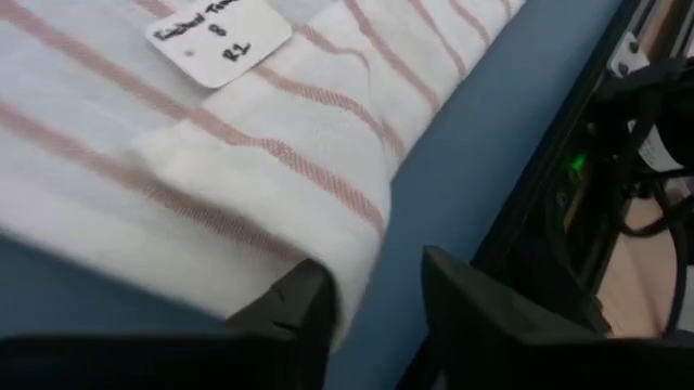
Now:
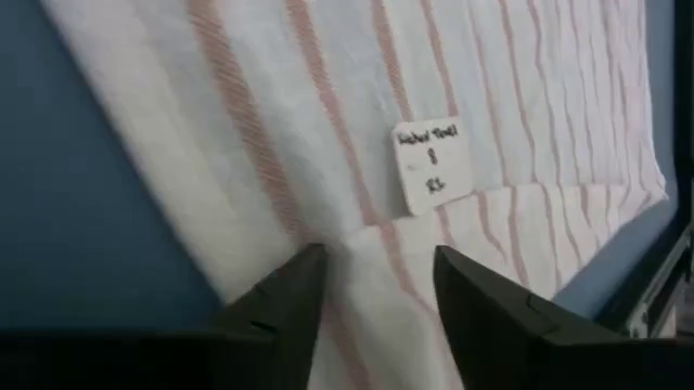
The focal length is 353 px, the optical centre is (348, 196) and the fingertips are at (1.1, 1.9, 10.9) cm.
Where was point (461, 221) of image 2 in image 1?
[291, 60]
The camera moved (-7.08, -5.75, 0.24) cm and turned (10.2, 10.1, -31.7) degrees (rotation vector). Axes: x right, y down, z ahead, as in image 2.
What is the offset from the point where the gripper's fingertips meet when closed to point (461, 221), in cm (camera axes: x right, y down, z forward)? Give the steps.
Match in image 1: (291, 60)
Lens distortion: small
Without the rotation = (291, 60) rotated by (-10.2, -10.1, 31.7) degrees = (295, 97)
Disparity in x = 295 - 461 = -166 px
Pixels from centre = 295 - 348 = -53 px
Depth = (focal length * move right - pixels from centre * move ahead) / disparity = (353 * (-7.08) - (-53) * 0.24) / (-166) = (-2499.24 - (-12.72)) / (-166) = -2486.52 / (-166) = 15.0 cm
Right of the camera = (x - centre x) * depth / focal length = (461 - 348) * 15.0 / 353 = 4.8 cm
Down from the camera = (y - centre y) * depth / focal length = (221 - 196) * 15.0 / 353 = 1.1 cm
Offset = (right, down, depth) - fingertips = (4.8, 1.1, 15.0) - (1.1, 1.9, 10.9) = (3.7, -0.8, 4.1) cm
Between the fingers? no
